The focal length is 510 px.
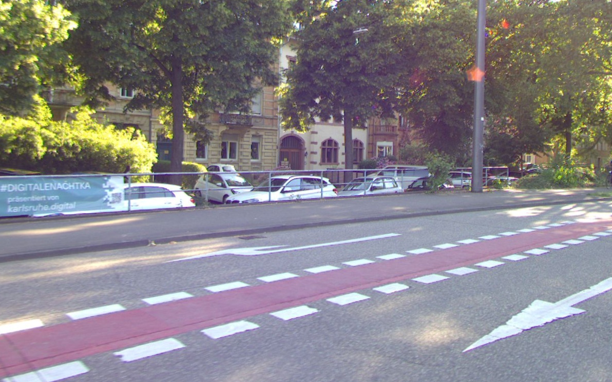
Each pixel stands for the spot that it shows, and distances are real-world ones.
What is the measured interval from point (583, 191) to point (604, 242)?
12147 millimetres

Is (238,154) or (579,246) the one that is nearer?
(579,246)

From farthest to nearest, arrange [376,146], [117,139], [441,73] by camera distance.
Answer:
[376,146] > [441,73] > [117,139]

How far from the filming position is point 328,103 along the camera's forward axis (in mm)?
32144

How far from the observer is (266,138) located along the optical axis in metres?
41.4

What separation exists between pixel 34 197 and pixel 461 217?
374 inches

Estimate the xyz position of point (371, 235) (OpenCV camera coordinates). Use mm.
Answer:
(1219, 785, 9713)

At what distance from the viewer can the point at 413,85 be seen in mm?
32674

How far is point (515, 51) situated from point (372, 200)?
22.7m

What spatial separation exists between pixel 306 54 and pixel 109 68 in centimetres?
1143

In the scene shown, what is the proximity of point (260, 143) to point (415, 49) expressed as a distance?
17.3 meters

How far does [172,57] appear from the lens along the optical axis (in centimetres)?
2128

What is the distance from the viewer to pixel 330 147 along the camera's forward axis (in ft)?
158

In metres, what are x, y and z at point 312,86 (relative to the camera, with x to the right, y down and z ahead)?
(0.33, -5.27, 26.30)

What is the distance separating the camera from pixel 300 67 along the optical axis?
26.6m

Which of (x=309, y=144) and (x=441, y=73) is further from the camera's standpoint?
(x=309, y=144)

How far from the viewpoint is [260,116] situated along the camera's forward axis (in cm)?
4089

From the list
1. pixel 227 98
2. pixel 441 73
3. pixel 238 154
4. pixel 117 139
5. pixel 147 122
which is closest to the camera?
pixel 227 98

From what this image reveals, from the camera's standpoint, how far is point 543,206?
1547 centimetres

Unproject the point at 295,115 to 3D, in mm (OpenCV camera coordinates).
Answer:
(-618, -4258, 29415)

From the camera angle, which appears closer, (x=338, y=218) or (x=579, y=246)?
(x=579, y=246)

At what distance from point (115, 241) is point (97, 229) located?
1105 millimetres

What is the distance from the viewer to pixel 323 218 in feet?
37.0
